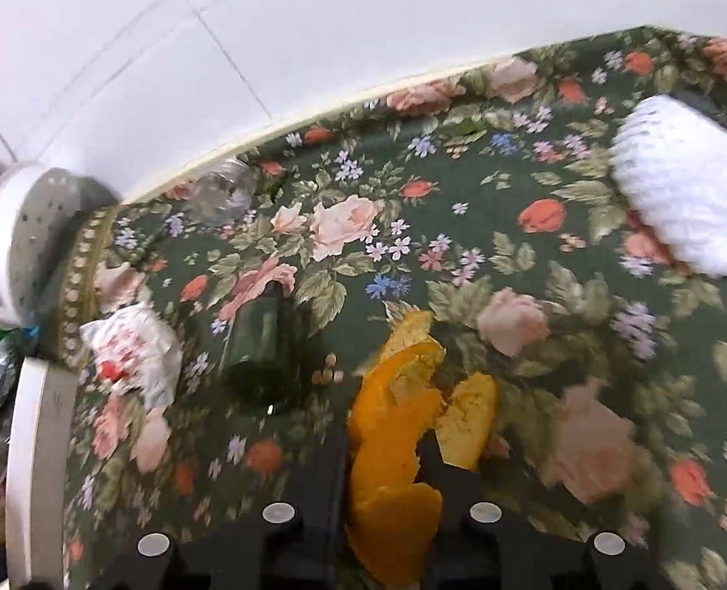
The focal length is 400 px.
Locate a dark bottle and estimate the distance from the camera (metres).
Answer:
[262,355], 0.166 metres

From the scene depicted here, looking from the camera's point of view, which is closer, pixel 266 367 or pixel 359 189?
pixel 266 367

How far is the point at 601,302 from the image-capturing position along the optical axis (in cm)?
15.5

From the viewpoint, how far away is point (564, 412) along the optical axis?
138 millimetres

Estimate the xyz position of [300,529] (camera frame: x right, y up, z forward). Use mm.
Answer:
(-13, -47, 70)

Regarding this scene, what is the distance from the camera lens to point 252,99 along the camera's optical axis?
290 millimetres

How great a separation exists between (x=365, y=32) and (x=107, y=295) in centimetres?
31.0

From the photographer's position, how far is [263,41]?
0.246 meters

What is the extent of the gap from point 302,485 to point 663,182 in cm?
17.9

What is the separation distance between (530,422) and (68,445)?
0.353 m

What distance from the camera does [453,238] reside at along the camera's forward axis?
0.691 ft

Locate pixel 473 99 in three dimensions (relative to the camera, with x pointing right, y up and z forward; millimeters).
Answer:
(75, 139, 251)

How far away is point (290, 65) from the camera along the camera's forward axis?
26.3 cm

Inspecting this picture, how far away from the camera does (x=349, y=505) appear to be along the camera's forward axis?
8.0cm

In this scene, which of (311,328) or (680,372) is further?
(311,328)

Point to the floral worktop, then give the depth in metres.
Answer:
(690, 480), 0.099 metres

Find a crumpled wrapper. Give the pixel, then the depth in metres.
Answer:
[133,349], 0.212 metres

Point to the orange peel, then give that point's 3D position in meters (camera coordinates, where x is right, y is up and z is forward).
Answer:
(396, 460), at (0.008, -0.038, 0.087)

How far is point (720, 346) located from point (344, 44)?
0.940 feet

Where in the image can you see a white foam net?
[694, 198]

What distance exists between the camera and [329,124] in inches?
11.25
